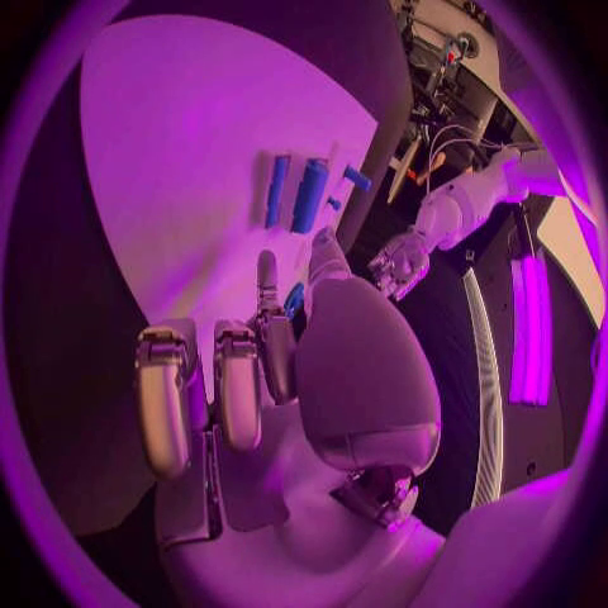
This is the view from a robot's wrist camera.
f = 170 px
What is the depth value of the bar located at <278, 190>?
It's 5.2 inches away.
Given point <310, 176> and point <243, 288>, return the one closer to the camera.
Point <310, 176> sits closer.
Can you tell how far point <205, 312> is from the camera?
About 6.2 inches.
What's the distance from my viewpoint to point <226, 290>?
It's roughly 6.6 inches from the lens.
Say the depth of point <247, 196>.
It's about 5.0 inches away.
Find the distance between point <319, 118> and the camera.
5.2 inches or so.
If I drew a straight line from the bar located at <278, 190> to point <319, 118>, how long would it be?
About 3.2 inches, straight-line.
